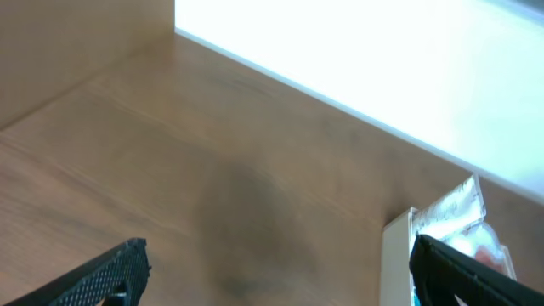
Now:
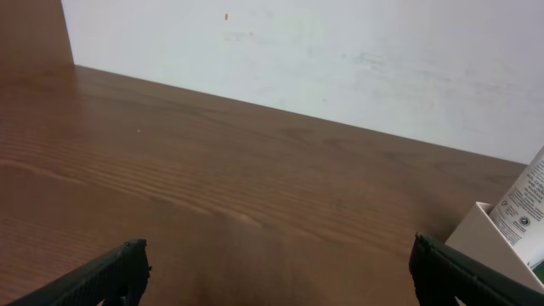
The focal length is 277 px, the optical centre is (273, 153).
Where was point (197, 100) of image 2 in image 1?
[261, 83]
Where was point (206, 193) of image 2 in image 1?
[261, 165]
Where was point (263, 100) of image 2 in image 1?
[310, 91]
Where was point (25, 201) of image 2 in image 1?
[169, 154]
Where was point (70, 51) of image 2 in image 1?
[173, 23]
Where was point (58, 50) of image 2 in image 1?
[166, 24]
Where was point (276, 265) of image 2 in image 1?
[293, 217]
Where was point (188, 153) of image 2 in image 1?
[252, 133]
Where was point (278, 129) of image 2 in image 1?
[315, 120]
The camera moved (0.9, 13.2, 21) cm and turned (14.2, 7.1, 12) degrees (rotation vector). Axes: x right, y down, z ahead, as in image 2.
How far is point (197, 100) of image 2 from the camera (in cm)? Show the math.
Match in image 1: (261, 83)
Lens distortion: small
With the camera's turn undone = (261, 83) rotated by (-14.2, -7.1, -12) degrees = (220, 160)
Parallax in y = 160 - 100 = 60 px
Pixels from centre = 160 - 153 = 7 px
Depth = (focal length * move down - pixels from centre * move ahead) / parallax = (277 * 13.2 - 7 * 21) / 60 = (3656.4 - 147) / 60 = 3509.4 / 60 = 58.5 cm
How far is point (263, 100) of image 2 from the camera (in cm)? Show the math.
Match in image 1: (310, 91)
Lens distortion: small
With the camera's turn undone = (310, 91) rotated by (-14.2, -7.1, -12) degrees = (269, 158)
Parallax in y = 158 - 100 = 58 px
Pixels from centre = 158 - 153 = 5 px
Depth = (focal length * move down - pixels from centre * move ahead) / parallax = (277 * 13.2 - 5 * 21) / 58 = (3656.4 - 105) / 58 = 3551.4 / 58 = 61.2 cm
